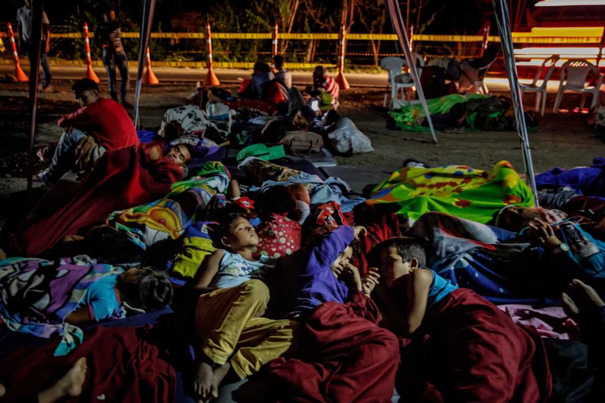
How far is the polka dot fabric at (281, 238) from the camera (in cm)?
294.9
